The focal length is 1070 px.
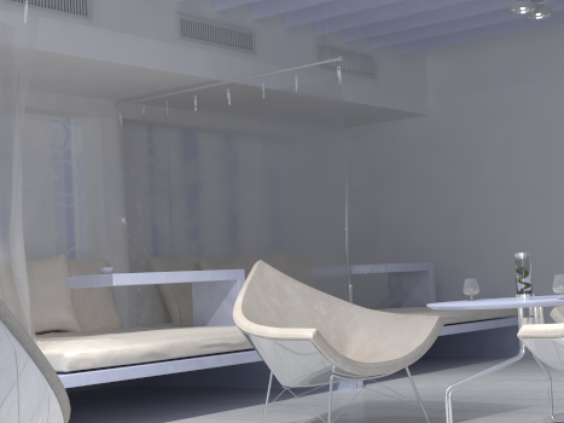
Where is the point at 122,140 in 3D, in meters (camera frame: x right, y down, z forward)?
(-1.12, -0.50, 7.69)

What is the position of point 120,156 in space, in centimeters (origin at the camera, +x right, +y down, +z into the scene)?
(-114, -39, 773)

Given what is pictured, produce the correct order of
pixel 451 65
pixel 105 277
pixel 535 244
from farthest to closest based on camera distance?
pixel 451 65 → pixel 535 244 → pixel 105 277

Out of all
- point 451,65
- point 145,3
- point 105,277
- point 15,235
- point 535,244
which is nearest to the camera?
point 15,235

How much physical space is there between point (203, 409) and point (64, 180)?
2491 mm

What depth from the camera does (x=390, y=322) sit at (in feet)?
15.9

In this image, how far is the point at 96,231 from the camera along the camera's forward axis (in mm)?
7639

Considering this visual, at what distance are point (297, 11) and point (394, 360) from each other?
12.4 ft

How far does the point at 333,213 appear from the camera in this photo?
641 centimetres

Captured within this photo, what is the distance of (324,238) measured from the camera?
646 centimetres

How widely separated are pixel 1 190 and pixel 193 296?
238 centimetres

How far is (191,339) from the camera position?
5.35 metres

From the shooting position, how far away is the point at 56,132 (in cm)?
758

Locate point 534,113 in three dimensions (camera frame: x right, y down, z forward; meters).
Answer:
(2.00, -0.78, 8.39)

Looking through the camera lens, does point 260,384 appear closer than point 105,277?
No

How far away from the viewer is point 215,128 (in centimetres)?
709

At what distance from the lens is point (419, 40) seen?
8.57m

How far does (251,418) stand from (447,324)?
2.51 meters

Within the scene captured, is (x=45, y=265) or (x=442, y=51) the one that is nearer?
(x=45, y=265)

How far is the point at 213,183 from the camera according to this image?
23.2 ft

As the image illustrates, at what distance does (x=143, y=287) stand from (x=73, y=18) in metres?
2.07

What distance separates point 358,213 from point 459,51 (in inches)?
66.9

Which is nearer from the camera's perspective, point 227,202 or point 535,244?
point 227,202
